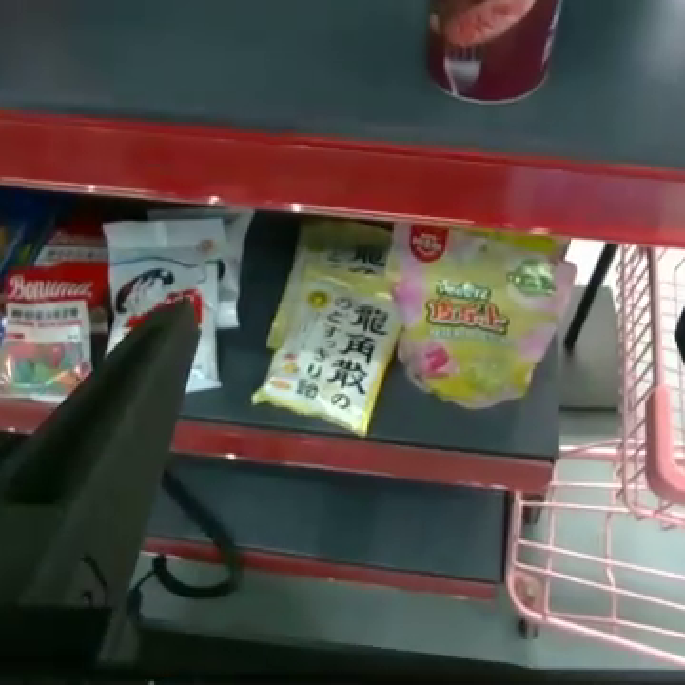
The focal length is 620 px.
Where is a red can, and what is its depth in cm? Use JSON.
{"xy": [491, 35], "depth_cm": 28.1}
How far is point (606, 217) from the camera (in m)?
0.315
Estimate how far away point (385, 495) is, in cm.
105.2
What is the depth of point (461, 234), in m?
0.583
